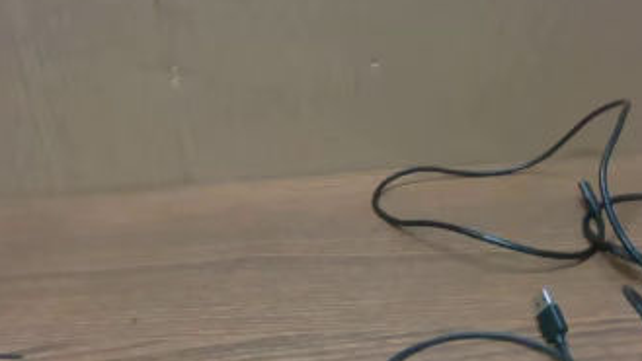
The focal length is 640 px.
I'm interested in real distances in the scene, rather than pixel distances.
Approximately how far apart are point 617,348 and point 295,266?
0.228 meters

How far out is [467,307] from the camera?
0.413 metres

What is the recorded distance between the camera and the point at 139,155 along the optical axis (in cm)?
64.3

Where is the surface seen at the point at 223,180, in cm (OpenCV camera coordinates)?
(-9.9, 0.0, 64.4)

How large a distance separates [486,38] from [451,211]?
0.165 meters

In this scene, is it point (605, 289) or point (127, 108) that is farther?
point (127, 108)

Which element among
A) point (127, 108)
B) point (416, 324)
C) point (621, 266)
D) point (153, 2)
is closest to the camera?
point (416, 324)

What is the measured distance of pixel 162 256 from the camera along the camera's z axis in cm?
51.7

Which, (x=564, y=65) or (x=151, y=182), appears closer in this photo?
(x=564, y=65)

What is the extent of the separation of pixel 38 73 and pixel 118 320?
29.9cm

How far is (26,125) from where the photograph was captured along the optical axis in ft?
2.092

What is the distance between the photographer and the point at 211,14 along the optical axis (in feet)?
1.914

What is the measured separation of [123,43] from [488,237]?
37.7 cm

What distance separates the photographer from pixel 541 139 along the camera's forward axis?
2.006 feet

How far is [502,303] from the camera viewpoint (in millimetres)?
413

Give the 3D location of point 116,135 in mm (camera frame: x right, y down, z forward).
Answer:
(-206, -45, 637)

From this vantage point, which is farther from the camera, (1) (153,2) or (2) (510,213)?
(1) (153,2)

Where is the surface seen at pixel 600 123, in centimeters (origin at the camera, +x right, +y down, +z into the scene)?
(26.5, -5.3, 60.2)

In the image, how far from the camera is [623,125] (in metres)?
0.588

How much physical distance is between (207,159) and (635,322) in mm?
415

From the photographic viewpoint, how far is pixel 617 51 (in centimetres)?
57.4

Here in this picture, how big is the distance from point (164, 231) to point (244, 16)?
8.16 inches

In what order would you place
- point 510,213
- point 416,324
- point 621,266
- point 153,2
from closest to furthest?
point 416,324, point 621,266, point 510,213, point 153,2
